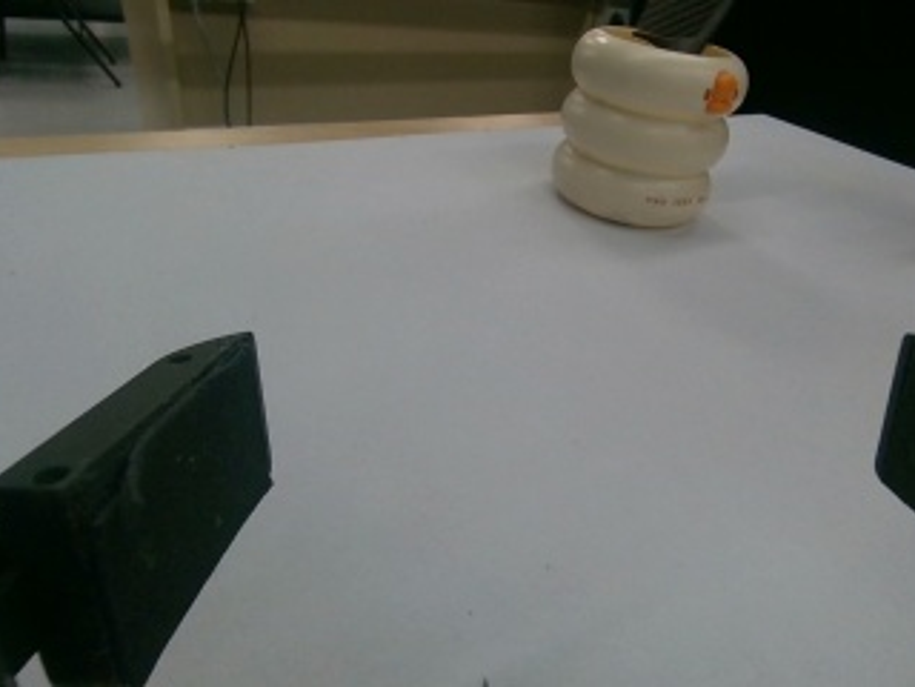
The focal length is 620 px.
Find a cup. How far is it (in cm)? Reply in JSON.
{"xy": [644, 124], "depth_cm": 34.2}
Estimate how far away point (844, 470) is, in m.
0.22
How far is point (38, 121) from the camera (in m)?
2.22
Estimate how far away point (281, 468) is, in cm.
18.2
